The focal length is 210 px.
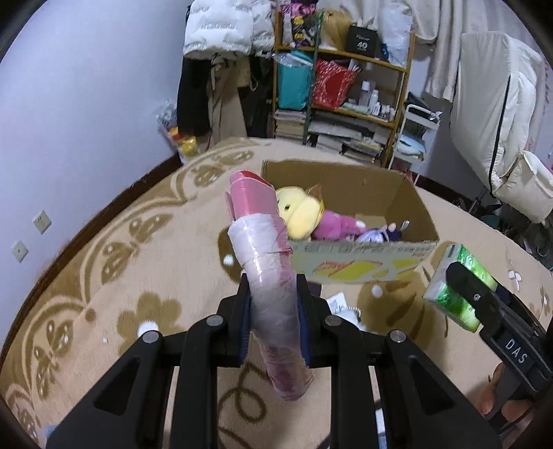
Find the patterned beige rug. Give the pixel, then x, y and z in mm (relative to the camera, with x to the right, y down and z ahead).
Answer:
[121, 276], at (-243, 81, 271)

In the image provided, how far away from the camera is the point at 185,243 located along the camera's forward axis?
33.0cm

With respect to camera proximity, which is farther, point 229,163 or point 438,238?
point 229,163

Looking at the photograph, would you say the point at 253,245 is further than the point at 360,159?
No

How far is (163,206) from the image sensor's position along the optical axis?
16.08 inches

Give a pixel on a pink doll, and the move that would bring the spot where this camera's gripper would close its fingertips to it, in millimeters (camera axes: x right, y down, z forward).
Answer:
[335,225], offset (82, -36, 141)

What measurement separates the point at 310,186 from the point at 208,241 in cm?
18.5

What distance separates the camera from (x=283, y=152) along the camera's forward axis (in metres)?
0.571

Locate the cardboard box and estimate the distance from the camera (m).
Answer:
(373, 266), 0.256 m

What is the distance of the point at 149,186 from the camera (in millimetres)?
1139

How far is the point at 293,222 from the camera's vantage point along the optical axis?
22.4 cm

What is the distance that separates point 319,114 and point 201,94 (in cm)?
64.7

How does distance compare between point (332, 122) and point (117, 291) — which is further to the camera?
point (332, 122)

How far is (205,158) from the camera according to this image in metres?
0.552

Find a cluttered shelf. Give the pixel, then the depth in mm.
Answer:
(346, 90), 891 mm

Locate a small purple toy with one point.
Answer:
(377, 237)

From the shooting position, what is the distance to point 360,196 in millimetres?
342

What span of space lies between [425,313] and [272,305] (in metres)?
0.308

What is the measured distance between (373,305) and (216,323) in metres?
0.276

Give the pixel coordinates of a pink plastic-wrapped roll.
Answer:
(266,263)

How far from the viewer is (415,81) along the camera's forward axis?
0.827 m

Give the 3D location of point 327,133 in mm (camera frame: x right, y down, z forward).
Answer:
(301, -513, 1077)

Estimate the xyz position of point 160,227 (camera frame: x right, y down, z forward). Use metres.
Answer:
(-0.203, 0.002, 0.347)
